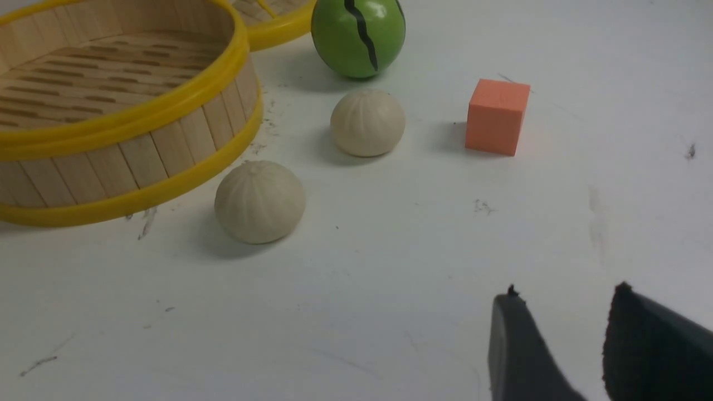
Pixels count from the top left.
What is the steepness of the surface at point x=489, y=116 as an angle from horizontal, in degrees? 88
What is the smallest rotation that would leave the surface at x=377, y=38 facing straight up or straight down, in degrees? 88
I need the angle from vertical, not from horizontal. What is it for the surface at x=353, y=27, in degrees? 18
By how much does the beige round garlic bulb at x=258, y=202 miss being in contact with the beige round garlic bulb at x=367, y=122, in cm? 5.7
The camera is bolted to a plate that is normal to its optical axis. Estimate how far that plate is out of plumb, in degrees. 44
